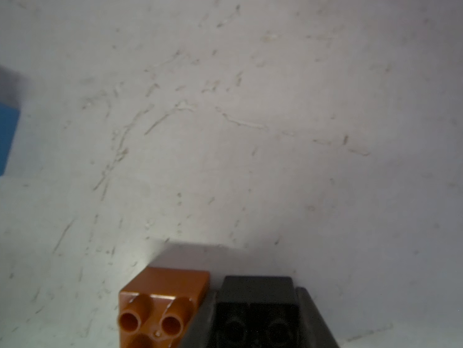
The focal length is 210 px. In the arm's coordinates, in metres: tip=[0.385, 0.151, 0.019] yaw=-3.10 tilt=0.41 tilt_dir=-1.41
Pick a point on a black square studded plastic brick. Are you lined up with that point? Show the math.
Black square studded plastic brick: pixel (257, 306)
Going straight down, the gripper lands at: (256, 301)
Error right in the image ≈ 0.001 m
Error up in the image ≈ 0.008 m (measured parallel to the ground, though from here the point appears below the landing spot)
Image right, in the arm's axes = (cos(yaw), sin(yaw)) = (cos(-3.10), sin(-3.10)) = (-0.999, -0.042)
Image up, in the arm's axes = (-sin(yaw), cos(yaw)) = (0.042, -0.999)
Move = error right × image right + error up × image up = 0.001 × (-0.999, -0.042) + 0.008 × (0.042, -0.999) = (-0.001, -0.008) m
New position = tip + move = (0.385, 0.151) + (-0.001, -0.008) = (0.384, 0.143) m
Length of the move = √((-0.001)² + (-0.008)²) = 0.008 m
Lined up (within 0.02 m)? 0.008 < 0.02, so yes
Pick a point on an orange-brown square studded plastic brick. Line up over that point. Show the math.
Orange-brown square studded plastic brick: pixel (162, 299)
Going straight down, the gripper lands at: (256, 301)
Error right in the image ≈ -0.037 m
Error up in the image ≈ 0.008 m
Image right, in the arm's axes = (cos(yaw), sin(yaw)) = (cos(-3.10), sin(-3.10)) = (-0.999, -0.042)
Image up, in the arm's axes = (-sin(yaw), cos(yaw)) = (0.042, -0.999)
Move = error right × image right + error up × image up = -0.037 × (-0.999, -0.042) + 0.008 × (0.042, -0.999) = (0.037, -0.006) m
New position = tip + move = (0.385, 0.151) + (0.037, -0.006) = (0.422, 0.145) m
Length of the move = √(0.037² + (-0.006)²) = 0.037 m
Already lined up (within 0.02 m)? 0.037 ≥ 0.02, so no
